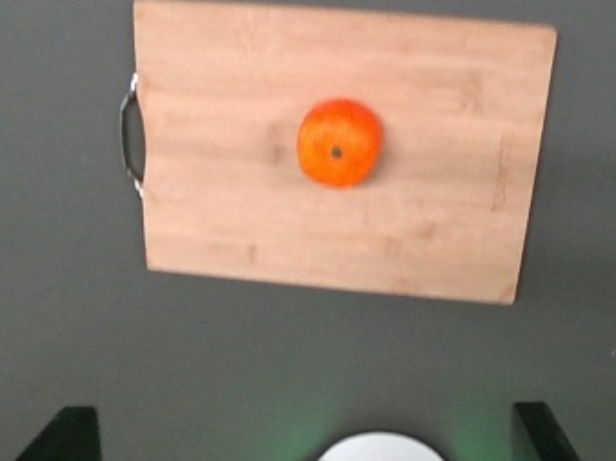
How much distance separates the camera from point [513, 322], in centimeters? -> The camera is 63cm from point [513, 322].
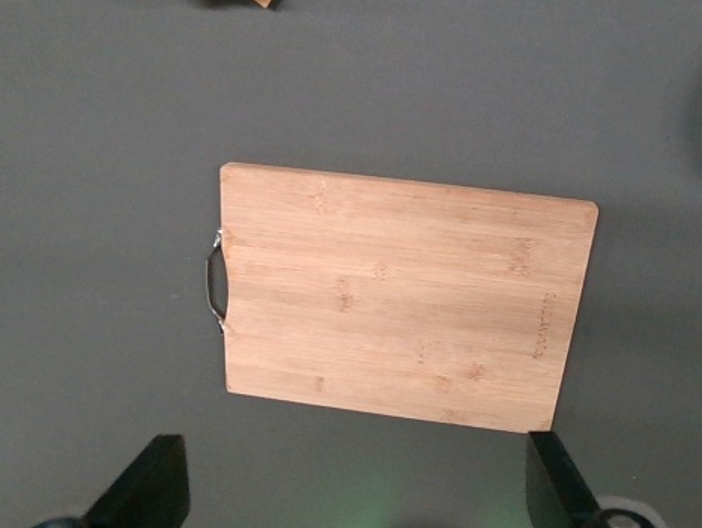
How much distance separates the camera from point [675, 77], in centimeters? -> The camera is 44cm from point [675, 77].
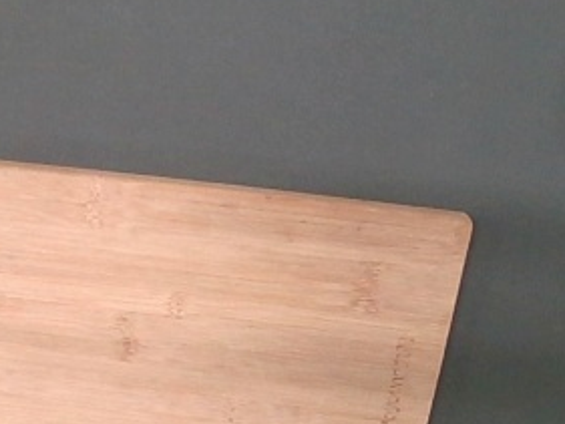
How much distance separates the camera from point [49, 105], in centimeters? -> The camera is 49cm from point [49, 105].
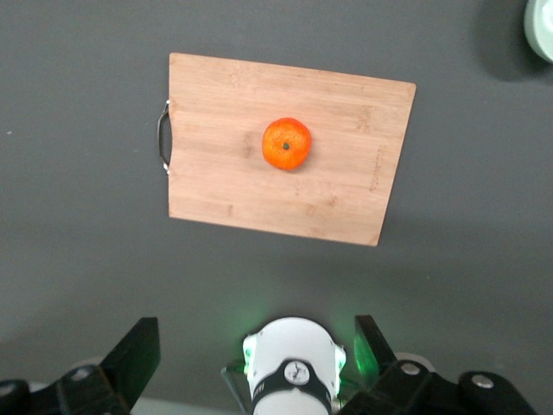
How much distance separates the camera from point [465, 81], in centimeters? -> The camera is 44cm from point [465, 81].
